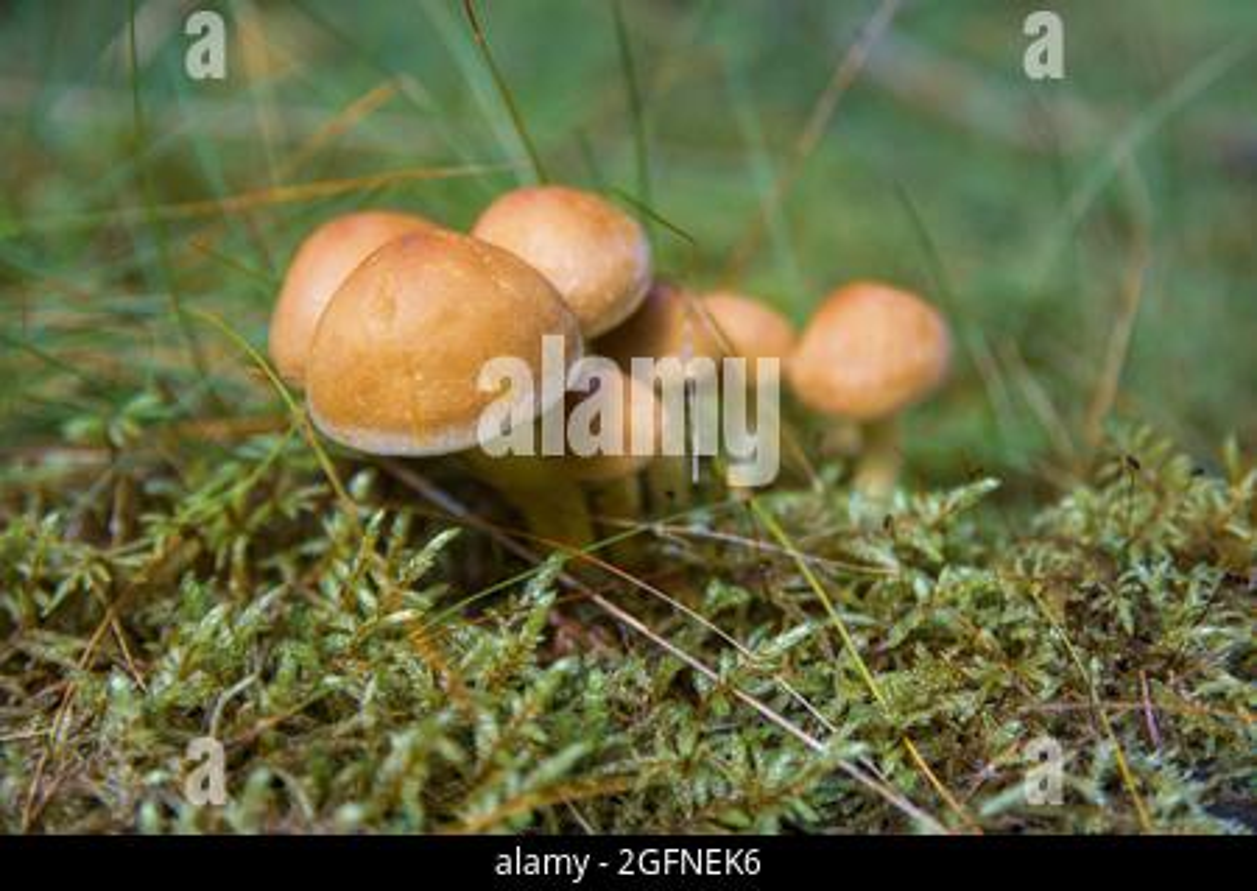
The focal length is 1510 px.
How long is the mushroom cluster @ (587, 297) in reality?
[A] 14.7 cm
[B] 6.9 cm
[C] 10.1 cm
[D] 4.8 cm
C
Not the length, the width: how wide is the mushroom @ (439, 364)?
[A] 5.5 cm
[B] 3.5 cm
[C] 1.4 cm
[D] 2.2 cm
B
